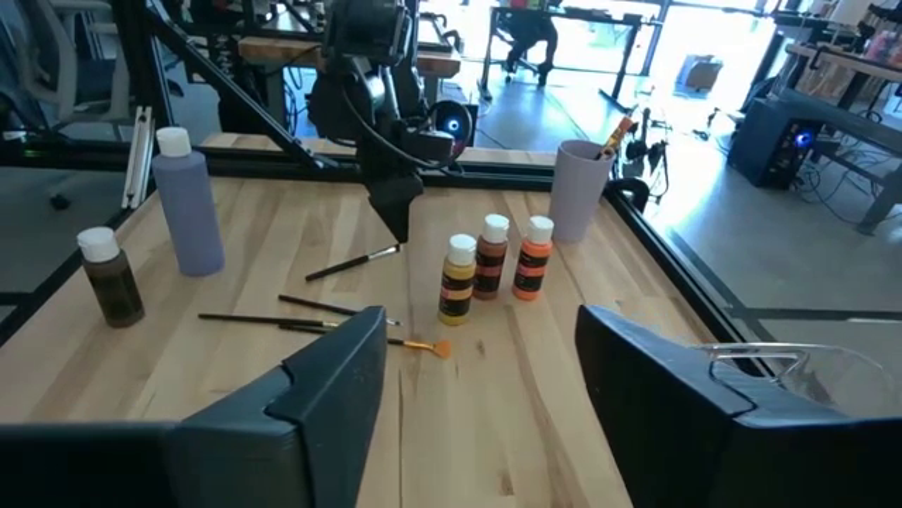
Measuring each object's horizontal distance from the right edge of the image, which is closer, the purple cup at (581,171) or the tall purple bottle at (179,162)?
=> The purple cup
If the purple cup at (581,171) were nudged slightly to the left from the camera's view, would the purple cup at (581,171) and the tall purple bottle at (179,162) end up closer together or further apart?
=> Closer together
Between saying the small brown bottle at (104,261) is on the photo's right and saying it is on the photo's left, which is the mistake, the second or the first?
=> The first
